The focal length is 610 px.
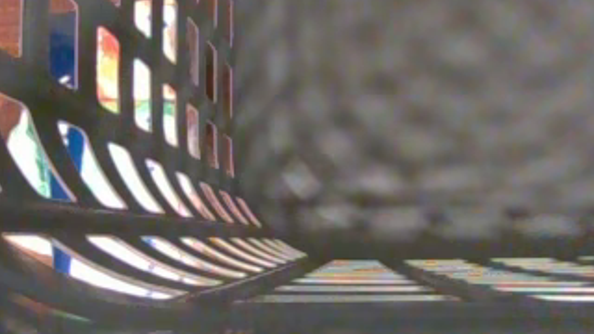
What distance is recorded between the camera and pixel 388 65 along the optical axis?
11.95 inches

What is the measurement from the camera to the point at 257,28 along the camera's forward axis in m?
0.31

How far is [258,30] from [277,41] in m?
0.01

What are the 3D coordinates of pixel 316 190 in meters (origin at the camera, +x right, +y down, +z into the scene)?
(0.009, 0.011, 0.293)

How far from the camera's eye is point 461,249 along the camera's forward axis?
0.28m

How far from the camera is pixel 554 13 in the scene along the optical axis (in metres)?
0.30

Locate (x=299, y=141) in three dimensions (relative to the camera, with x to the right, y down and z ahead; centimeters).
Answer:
(0.1, -1.2, 29.9)

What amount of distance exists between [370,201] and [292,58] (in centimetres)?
8.3

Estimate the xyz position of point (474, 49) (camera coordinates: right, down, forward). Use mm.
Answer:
(87, -58, 302)

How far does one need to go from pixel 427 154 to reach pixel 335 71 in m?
0.06

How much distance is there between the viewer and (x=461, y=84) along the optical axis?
299 mm

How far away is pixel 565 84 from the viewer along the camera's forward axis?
0.29 m

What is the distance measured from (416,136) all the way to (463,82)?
3.5 cm

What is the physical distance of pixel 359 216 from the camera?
288mm

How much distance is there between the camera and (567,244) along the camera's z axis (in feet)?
0.91

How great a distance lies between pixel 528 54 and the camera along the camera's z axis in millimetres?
299
